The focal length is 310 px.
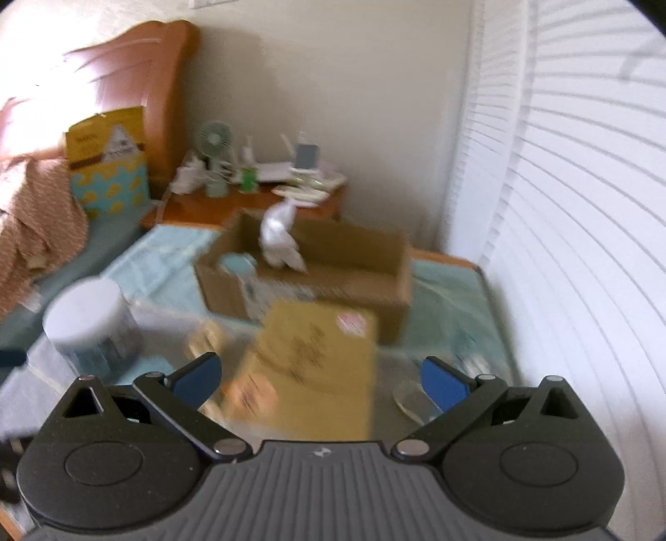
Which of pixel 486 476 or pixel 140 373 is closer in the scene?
pixel 486 476

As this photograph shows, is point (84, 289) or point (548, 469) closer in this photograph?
point (548, 469)

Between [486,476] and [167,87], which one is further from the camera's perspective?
[167,87]

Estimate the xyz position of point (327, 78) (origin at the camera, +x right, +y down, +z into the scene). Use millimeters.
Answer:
(15, -626, 783)

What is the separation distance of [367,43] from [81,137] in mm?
858

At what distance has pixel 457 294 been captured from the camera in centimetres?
39.0

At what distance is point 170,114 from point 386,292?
832 millimetres

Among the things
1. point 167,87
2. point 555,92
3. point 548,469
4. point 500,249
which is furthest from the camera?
point 167,87

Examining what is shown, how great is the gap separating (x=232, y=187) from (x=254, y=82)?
1.188 feet

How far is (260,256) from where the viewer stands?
0.427 metres

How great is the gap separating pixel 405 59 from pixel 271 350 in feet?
2.967

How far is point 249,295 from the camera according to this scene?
1.013 feet

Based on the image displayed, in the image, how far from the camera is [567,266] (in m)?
0.231

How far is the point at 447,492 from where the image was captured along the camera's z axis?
0.137ft

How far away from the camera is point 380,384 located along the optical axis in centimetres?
27.5

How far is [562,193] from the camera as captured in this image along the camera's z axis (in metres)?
0.243

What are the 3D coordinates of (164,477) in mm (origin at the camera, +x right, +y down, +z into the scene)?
(-29, 35, 43)

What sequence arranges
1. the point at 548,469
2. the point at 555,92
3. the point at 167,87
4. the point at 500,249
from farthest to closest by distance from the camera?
the point at 167,87
the point at 500,249
the point at 555,92
the point at 548,469

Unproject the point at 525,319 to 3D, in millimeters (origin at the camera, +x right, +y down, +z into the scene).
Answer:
(238, 40, 306)

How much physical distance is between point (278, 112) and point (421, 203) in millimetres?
551

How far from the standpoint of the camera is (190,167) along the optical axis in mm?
811

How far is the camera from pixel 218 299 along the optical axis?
325 mm

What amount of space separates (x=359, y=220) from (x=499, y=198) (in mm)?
647
